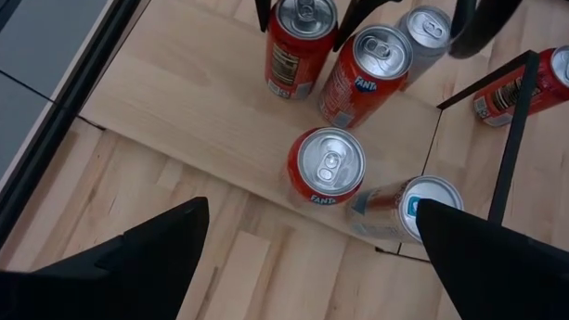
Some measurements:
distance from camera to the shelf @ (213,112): 0.364 metres
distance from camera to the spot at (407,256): 0.388 metres
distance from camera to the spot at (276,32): 0.271 metres
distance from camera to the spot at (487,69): 0.466 metres
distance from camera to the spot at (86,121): 0.386 metres
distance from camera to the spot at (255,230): 0.377 metres
